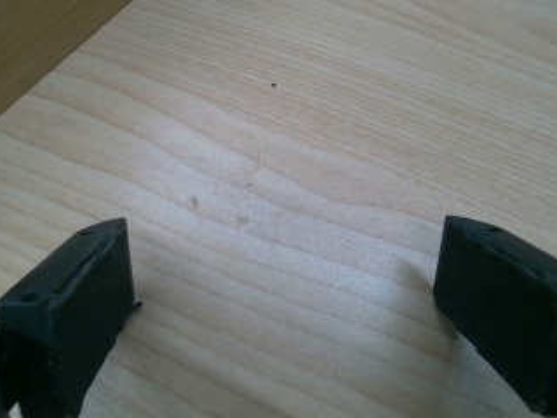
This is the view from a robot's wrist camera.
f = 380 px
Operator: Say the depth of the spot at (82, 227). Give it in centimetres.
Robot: It's about 10.7 cm away.
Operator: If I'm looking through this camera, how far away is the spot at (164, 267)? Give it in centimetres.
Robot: 10.3 cm.
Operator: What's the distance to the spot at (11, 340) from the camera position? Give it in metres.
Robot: It's roughly 0.054 m from the lens.
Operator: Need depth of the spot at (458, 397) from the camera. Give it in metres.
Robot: 0.093 m or so.
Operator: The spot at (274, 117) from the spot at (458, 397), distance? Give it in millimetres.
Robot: 97 mm
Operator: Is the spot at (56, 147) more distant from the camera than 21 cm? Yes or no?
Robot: no
